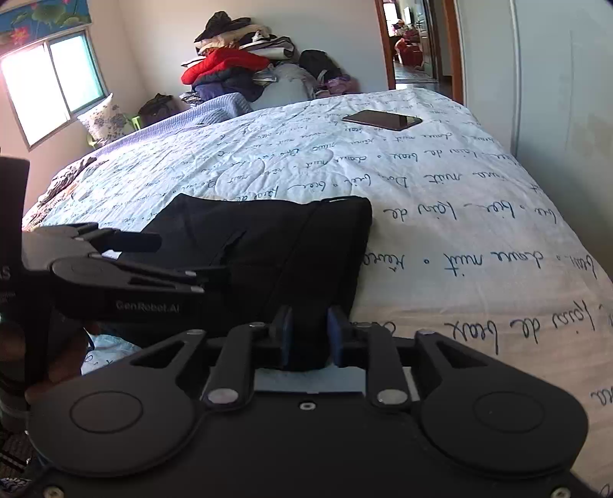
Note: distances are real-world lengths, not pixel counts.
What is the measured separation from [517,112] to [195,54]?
2.886 m

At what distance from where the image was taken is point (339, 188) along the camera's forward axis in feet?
1.082

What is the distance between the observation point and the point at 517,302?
6.25 inches

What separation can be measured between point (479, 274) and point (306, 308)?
13.2cm

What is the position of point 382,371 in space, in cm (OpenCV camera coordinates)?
(1.9, 3.1, 6.7)

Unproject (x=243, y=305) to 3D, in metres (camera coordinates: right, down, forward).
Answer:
(-0.046, 0.040, 0.196)

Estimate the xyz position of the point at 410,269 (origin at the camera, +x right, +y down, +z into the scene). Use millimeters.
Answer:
(79, 16, 212)

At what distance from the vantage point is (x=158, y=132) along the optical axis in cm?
130.1

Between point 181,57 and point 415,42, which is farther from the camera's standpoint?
point 415,42

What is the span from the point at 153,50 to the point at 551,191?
356.6cm

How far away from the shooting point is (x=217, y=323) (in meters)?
0.185

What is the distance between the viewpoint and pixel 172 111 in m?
2.674

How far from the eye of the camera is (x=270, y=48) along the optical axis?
74.35 inches

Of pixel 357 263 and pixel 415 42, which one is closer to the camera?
pixel 357 263

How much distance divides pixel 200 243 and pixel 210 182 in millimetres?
211

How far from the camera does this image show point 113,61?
6.808 feet

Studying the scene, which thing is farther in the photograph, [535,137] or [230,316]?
[535,137]

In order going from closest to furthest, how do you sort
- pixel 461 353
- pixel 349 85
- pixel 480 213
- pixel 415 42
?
1. pixel 461 353
2. pixel 480 213
3. pixel 349 85
4. pixel 415 42

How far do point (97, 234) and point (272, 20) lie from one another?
2.748m

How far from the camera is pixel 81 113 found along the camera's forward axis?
188.5cm

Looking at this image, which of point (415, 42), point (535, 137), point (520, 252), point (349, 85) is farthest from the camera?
point (415, 42)

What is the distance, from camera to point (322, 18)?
191.8 centimetres

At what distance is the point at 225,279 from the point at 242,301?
0.067 feet
